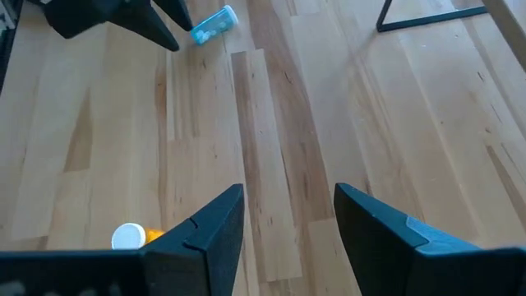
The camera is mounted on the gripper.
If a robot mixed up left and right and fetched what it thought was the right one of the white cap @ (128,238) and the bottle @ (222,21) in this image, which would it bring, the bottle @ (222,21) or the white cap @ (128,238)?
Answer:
the white cap
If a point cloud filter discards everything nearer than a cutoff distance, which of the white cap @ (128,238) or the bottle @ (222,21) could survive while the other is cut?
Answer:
the bottle
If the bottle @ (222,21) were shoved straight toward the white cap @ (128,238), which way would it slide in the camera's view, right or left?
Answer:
left
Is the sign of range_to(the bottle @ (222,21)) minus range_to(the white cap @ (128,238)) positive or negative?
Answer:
positive
